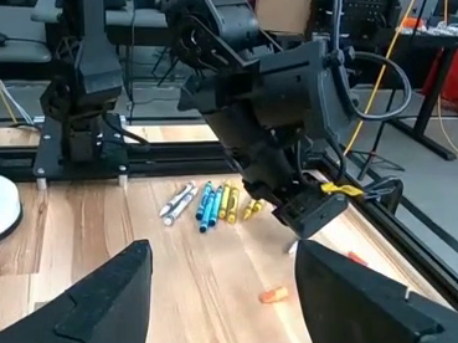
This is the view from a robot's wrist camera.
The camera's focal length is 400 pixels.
How much more forward travel do the fingers need to be level with the grey-white crayon located at x=185, y=201? [cm] Leave out the unit.
38.9
Is the grey-white crayon located at x=185, y=201 located on the left relative to the gripper in this image?
Yep
